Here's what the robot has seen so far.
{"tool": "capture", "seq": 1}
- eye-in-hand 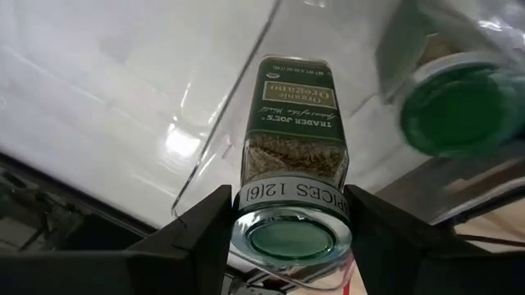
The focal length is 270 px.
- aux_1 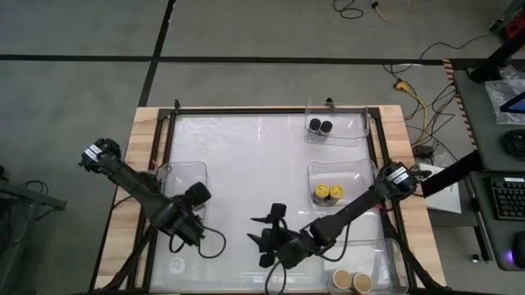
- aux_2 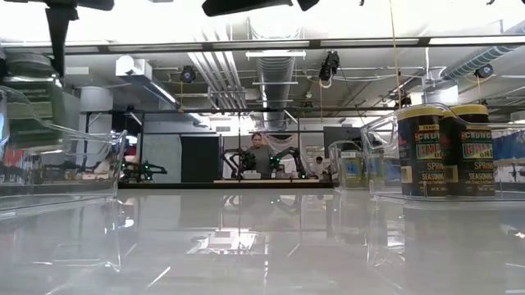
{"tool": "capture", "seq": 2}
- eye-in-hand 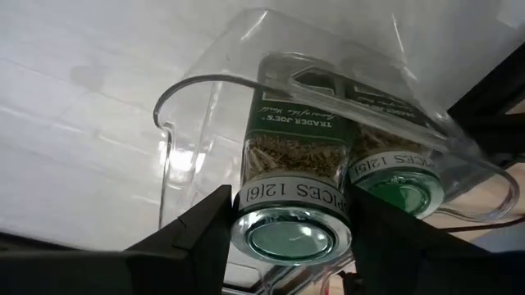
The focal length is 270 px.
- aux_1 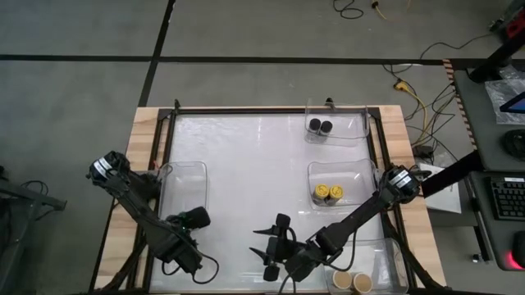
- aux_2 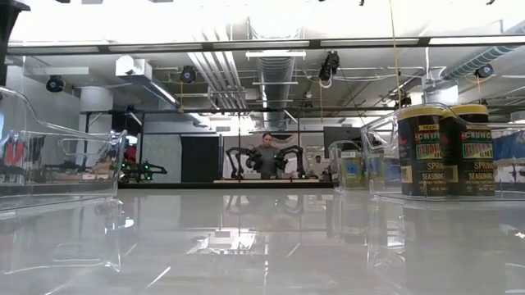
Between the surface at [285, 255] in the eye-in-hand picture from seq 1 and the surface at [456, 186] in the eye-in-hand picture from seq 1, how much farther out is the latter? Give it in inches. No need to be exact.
The surface at [456, 186] in the eye-in-hand picture from seq 1 is 6 in farther back.
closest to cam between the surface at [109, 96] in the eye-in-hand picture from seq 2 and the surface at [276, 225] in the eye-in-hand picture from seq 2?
That's the surface at [276, 225] in the eye-in-hand picture from seq 2.
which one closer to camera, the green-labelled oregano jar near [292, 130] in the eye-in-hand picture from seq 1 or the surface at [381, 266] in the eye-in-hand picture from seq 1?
The surface at [381, 266] in the eye-in-hand picture from seq 1 is the nearer one.
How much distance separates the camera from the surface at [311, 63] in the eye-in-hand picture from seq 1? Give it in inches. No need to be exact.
Depth: 6 in.
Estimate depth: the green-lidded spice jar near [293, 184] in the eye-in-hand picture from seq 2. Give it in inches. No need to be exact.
Its depth is about 3 in.
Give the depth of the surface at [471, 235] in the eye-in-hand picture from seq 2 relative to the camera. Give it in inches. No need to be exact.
13 in from the camera.
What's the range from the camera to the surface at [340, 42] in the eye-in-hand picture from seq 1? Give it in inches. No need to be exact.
Depth: 8 in.
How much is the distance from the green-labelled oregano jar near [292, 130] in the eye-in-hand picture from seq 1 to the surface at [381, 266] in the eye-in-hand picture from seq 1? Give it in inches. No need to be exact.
The distance is about 2 in.
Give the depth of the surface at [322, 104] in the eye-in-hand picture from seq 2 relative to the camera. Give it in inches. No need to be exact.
It's 5 in away.
